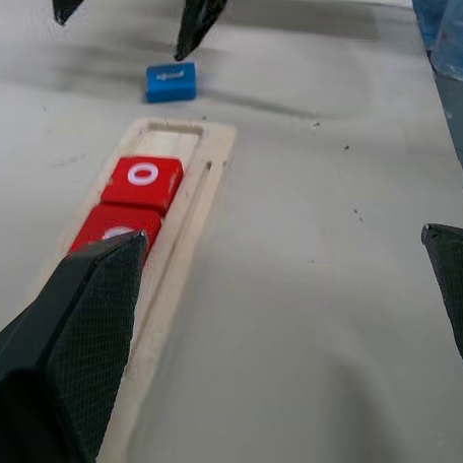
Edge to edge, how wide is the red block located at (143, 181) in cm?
~3.3 cm
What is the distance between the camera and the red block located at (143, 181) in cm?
~18.8 cm
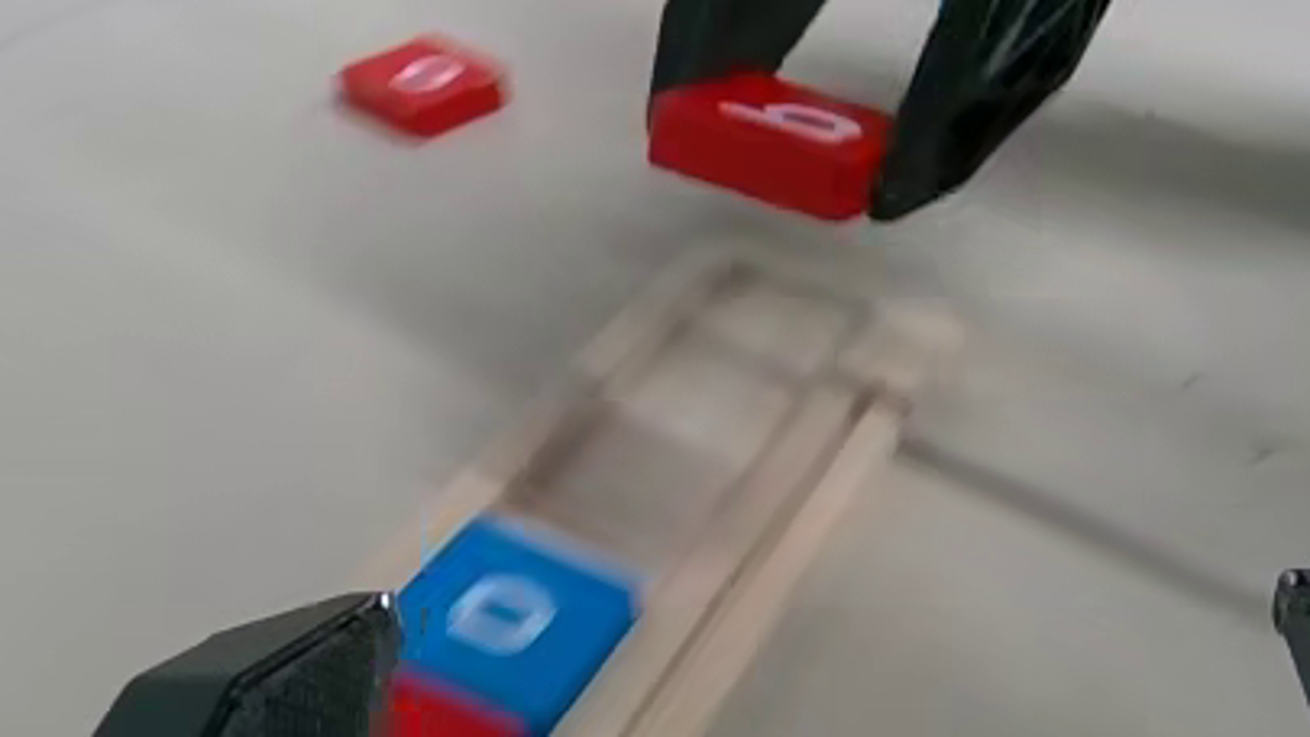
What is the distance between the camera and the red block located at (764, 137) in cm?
~16.8 cm
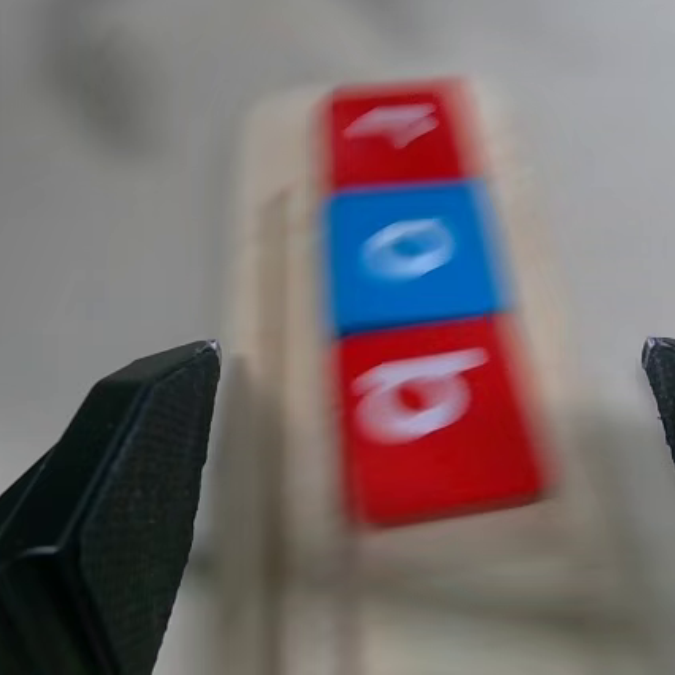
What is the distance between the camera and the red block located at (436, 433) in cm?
~9.5 cm
